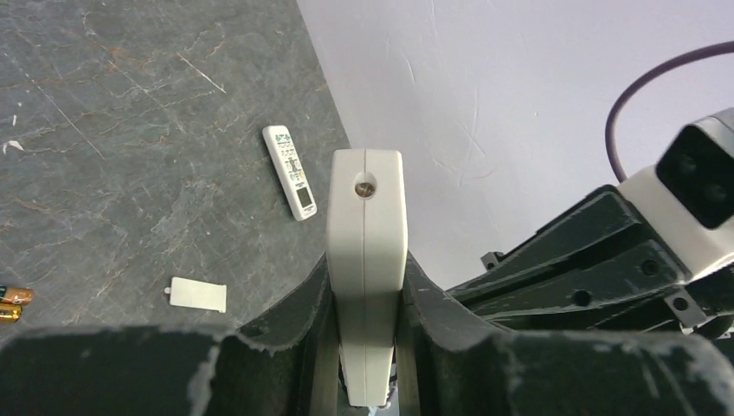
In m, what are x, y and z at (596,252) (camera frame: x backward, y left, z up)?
(-0.191, -0.115, -0.022)

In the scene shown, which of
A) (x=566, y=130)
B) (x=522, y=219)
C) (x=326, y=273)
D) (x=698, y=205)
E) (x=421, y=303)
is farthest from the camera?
(x=522, y=219)

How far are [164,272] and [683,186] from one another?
1.185 ft

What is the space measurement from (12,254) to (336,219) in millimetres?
247

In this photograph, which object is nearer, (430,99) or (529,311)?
(529,311)

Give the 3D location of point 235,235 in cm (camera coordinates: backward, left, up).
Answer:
(-40.4, 14.9, -2.8)

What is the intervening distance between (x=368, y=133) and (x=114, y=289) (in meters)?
0.610

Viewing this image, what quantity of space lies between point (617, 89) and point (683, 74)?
99 millimetres

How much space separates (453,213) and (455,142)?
15.3cm

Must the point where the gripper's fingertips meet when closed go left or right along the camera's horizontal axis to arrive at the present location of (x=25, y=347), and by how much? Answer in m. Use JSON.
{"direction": "left", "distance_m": 0.029}

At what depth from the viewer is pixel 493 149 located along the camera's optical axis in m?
0.755

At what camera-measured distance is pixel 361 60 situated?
2.542ft

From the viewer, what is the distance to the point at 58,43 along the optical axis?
0.931 feet

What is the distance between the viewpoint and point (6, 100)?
244mm

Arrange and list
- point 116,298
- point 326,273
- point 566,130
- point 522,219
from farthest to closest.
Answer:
point 522,219 → point 566,130 → point 116,298 → point 326,273

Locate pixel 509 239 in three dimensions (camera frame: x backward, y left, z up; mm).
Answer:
(-795, -290, -65)

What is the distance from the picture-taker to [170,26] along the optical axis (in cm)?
39.7

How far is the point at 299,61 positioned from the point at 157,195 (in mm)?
435

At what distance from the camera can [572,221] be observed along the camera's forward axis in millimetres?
197

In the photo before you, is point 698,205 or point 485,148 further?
point 485,148

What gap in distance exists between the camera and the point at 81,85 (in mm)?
292

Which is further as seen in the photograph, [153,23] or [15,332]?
[153,23]

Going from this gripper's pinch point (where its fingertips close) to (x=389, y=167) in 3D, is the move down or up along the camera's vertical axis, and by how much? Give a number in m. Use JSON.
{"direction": "up", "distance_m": 0.030}

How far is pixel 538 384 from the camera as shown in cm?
3.1

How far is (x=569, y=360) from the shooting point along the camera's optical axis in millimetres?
32

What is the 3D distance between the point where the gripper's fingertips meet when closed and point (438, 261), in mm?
726

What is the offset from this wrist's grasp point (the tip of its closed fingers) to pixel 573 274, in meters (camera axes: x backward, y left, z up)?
(-0.037, -0.102, -0.014)
